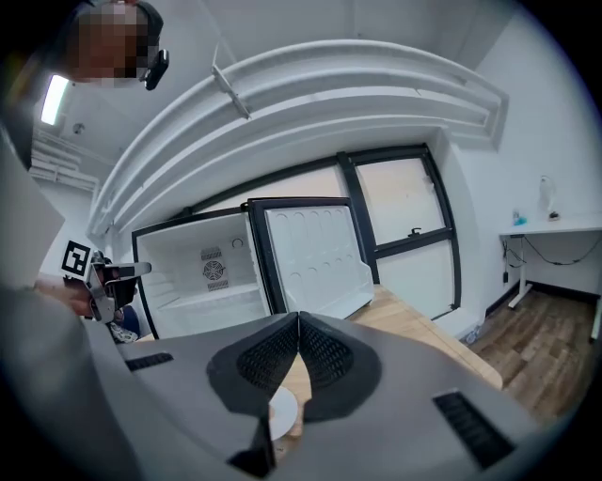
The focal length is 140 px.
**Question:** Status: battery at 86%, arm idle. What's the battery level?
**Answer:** 86%

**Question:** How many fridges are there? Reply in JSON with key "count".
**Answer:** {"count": 1}

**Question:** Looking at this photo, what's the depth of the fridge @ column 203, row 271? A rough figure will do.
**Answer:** ~21 inches

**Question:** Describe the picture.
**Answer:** A gripper faces a small open fridge on a wooden table in a white room with a dark-framed window, and a person is partly visible on the left.

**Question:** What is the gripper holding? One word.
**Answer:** Nothing

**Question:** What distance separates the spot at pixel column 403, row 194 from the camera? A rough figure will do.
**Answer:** ~41 inches

